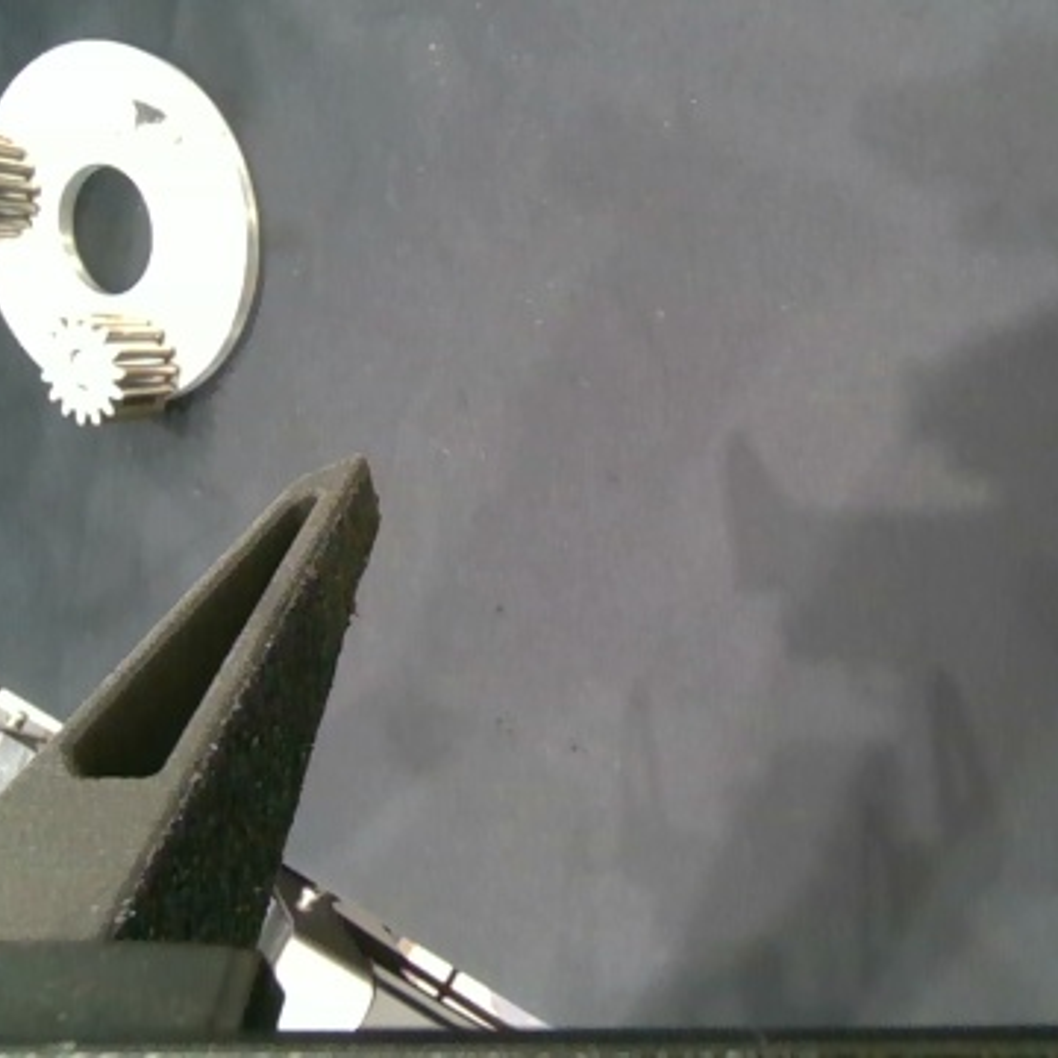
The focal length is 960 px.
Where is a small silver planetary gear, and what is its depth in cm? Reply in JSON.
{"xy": [101, 107], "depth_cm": 36.3}
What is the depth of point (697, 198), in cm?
30.5
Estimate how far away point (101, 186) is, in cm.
38.2
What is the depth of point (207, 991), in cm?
6.5
